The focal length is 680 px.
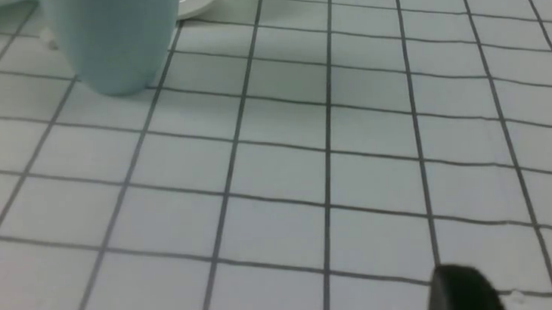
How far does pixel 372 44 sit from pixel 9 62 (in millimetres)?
221

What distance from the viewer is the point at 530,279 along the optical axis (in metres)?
0.300

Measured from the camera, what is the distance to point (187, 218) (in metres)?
0.313

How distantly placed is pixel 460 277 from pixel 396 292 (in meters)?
0.190

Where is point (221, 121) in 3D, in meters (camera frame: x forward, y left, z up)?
(0.369, 0.029, 0.018)

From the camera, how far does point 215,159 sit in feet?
1.134

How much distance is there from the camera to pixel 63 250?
0.967 feet

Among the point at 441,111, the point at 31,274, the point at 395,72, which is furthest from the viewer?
the point at 395,72

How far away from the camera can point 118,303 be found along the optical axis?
27.7 centimetres

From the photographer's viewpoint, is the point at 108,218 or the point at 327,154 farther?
the point at 327,154

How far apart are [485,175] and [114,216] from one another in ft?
0.606

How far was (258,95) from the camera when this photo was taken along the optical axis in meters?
0.389

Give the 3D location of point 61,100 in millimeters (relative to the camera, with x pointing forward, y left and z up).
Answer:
(374, 117, 30)

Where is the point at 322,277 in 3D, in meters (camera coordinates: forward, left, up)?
(0.293, -0.020, -0.052)

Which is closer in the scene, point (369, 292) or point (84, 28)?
point (369, 292)

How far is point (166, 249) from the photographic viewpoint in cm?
29.9

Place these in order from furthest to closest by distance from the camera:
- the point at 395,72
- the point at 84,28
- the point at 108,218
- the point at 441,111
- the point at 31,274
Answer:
the point at 395,72 > the point at 441,111 > the point at 84,28 > the point at 108,218 > the point at 31,274

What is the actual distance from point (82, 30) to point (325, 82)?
14.1 cm

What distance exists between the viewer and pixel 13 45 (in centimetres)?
41.1

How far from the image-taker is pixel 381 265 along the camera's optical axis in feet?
0.985

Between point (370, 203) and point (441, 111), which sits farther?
point (441, 111)

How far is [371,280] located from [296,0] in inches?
9.69

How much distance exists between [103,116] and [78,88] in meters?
0.031
